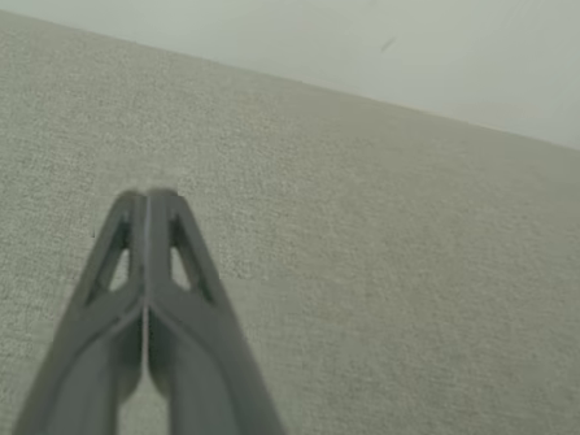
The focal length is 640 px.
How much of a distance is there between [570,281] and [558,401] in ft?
0.302

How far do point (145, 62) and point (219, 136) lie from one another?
104 millimetres

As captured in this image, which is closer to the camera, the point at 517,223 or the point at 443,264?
the point at 443,264

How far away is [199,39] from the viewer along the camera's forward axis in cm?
62.7

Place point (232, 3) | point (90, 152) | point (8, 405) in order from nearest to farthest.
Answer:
point (8, 405) < point (90, 152) < point (232, 3)

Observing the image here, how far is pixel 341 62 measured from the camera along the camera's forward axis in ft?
2.193

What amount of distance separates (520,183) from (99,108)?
27.4cm

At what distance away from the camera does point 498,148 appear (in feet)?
1.632

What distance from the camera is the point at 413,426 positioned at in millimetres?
247

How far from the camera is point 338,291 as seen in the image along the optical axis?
0.936 feet

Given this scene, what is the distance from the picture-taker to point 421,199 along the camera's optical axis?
0.376 meters

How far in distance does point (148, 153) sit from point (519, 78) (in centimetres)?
50.8

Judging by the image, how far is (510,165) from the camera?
0.474m

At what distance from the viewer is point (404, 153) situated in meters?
0.424

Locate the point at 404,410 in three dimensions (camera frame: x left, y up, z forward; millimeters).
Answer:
(-40, -71, 251)

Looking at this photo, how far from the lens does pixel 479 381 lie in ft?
0.911

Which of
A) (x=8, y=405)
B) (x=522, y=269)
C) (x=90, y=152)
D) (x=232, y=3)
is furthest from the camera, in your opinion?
(x=232, y=3)

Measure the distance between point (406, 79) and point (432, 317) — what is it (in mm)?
439

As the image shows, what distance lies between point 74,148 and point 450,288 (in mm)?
188

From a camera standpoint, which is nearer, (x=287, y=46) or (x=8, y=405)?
(x=8, y=405)

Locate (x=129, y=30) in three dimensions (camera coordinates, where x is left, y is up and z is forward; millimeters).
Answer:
(157, 186, 608)

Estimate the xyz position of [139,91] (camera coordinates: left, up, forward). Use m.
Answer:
(0.089, 0.076, 0.372)

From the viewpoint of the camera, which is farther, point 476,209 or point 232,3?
point 232,3
